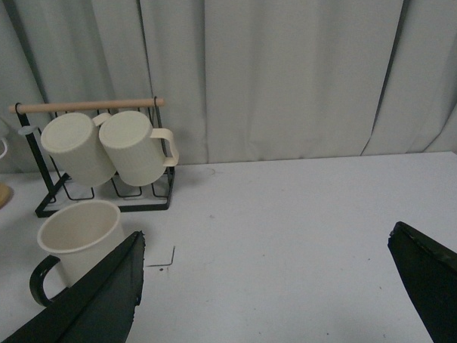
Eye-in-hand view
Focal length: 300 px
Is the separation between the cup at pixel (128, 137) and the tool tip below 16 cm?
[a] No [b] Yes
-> a
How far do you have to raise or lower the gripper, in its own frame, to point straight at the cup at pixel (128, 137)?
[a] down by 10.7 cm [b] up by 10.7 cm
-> a
